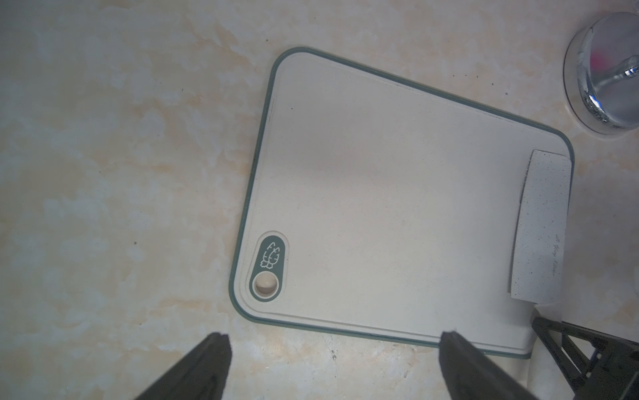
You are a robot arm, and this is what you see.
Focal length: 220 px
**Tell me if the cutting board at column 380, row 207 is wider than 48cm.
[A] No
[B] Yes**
A

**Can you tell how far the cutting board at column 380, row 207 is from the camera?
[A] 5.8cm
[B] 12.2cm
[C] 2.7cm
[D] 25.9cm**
D

